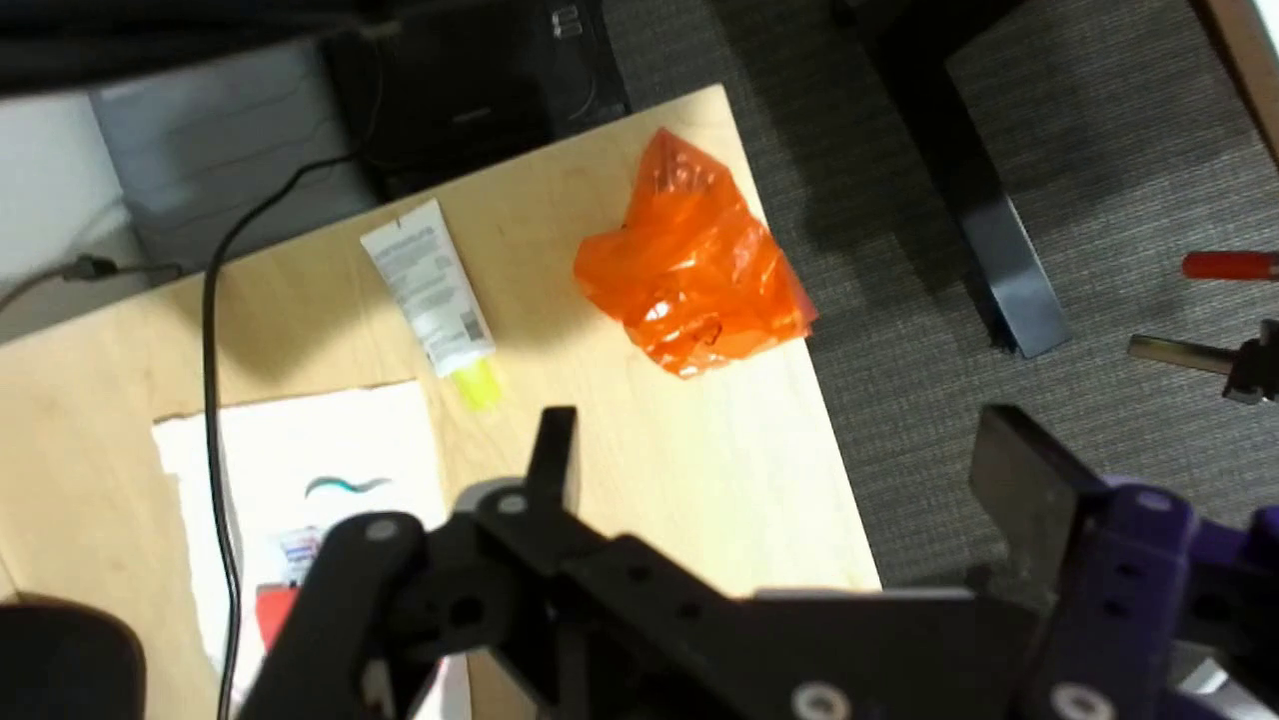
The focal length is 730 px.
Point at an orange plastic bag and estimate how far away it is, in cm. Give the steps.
Pixel: (693, 270)
Edges: (629, 205), (773, 346)
Size in pixels = sqrt((773 - 629)^2 + (346 - 205)^2) = 202 px
Actual size: about 11.7 cm
Distance from the camera = focal length * actual size / size in pixels = 730 * 11.7 / 202 = 42.3 cm
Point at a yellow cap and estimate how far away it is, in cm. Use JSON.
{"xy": [478, 386], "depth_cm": 43.5}
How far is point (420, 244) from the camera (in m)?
0.435
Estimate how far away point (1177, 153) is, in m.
1.135
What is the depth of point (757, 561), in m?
0.467
